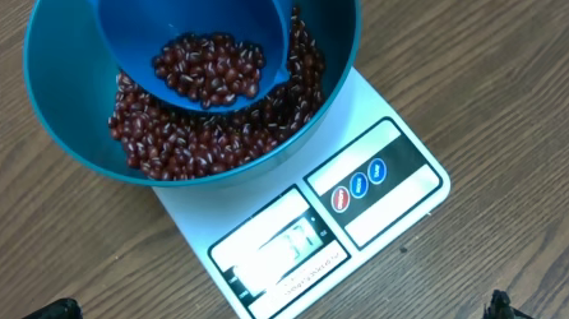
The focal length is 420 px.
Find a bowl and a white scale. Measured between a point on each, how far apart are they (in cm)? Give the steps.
Bowl: pixel (70, 65), depth ≈ 22.9 cm
White scale: pixel (282, 231), depth ≈ 25.2 cm
Gap in the image plane ≈ 15.1 cm
Depth gap = 25.2 - 22.9 = 2.3 cm
Distance = sqrt(gap in the image plane^2 + depth gap^2) = sqrt(15.1^2 + 2.3^2) = 15.3 cm
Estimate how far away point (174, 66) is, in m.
0.220
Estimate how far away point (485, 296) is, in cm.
24.7
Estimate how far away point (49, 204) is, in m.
0.290
